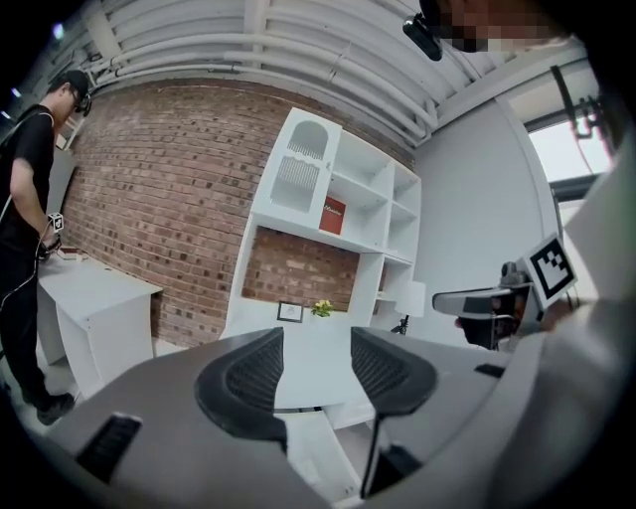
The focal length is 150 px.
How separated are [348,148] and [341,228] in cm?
54.5

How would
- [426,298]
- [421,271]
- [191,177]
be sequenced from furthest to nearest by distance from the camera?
[421,271]
[426,298]
[191,177]

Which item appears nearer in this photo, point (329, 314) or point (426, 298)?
point (329, 314)

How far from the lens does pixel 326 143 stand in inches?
27.00

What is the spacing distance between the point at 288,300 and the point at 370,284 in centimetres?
52.2

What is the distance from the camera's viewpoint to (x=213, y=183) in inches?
31.25

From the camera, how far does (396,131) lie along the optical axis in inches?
48.57

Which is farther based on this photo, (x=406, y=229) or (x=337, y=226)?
(x=406, y=229)

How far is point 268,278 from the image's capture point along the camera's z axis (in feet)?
2.975

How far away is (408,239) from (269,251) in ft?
3.121

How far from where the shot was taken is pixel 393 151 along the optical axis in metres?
1.290

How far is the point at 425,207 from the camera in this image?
123.3 cm

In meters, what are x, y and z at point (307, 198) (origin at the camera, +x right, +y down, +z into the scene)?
(-0.046, -0.253, 0.655)

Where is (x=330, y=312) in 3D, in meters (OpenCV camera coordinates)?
(0.083, 0.387, 0.955)

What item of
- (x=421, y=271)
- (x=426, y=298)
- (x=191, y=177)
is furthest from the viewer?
(x=421, y=271)

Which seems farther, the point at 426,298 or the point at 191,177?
the point at 426,298

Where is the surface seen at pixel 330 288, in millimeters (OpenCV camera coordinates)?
(89, 244, 1041)

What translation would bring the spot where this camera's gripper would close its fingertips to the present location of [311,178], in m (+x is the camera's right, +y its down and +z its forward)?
(-0.037, -0.410, 0.552)

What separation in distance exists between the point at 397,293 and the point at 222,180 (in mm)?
1393

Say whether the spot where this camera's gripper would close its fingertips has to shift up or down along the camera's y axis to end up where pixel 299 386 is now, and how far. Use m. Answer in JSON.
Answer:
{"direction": "down", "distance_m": 0.326}

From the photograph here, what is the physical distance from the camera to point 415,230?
0.934m

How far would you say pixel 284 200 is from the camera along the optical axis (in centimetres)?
62.2

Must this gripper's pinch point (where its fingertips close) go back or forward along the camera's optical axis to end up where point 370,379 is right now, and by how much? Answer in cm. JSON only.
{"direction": "back", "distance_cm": 3.0}

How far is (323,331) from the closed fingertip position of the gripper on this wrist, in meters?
0.795

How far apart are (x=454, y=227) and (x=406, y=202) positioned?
1.482 feet

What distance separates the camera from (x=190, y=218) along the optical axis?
753 mm

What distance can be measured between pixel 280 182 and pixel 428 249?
1.278 metres
